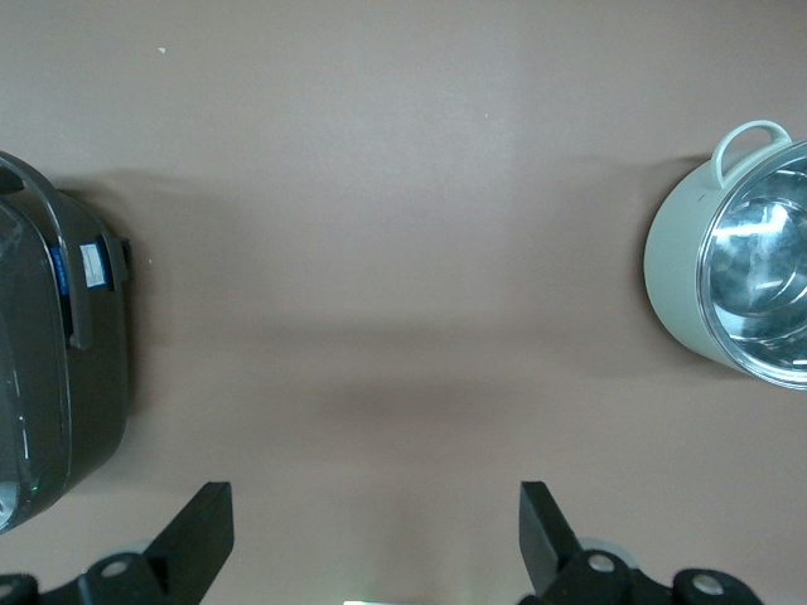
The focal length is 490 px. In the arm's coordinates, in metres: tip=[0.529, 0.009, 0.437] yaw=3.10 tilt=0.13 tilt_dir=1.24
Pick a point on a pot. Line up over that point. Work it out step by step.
Pot: pixel (706, 271)
Going straight down, the gripper lands at: (412, 281)
Error right in the picture ~ 0.282 m
Error up in the picture ~ 0.025 m
Picture right, in the arm's axes = (cos(yaw), sin(yaw)) = (cos(3.10), sin(3.10)) = (-0.999, 0.042)
Picture up, in the arm's axes = (-sin(yaw), cos(yaw)) = (-0.042, -0.999)
Move = error right * picture right + error up * picture up = 0.282 * (-0.999, 0.042) + 0.025 * (-0.042, -0.999) = (-0.283, -0.013) m
Target = tip + move = (0.529, 0.009) + (-0.283, -0.013) = (0.246, -0.004) m
Length of the move = sqrt((-0.283)**2 + (-0.013)**2) = 0.283 m
Lined up already (within 0.02 m)? 0.283 >= 0.02, so no
